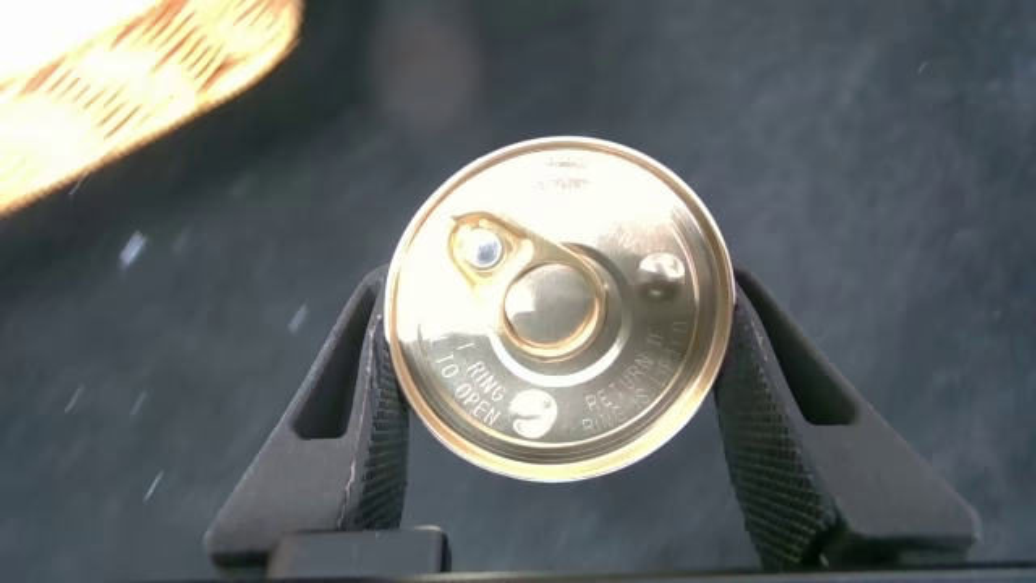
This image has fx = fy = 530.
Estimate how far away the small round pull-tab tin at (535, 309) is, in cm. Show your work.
Real span ~ 6.7 cm
Edge pixels: (386, 309), (732, 309)
Apparent span = 732 - 386 = 346 px
Distance = focal length * real span / apparent span = 530 * 6.7 / 346 = 10.3 cm
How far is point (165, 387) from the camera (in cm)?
17.6
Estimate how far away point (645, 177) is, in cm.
10.1
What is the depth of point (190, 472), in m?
0.18
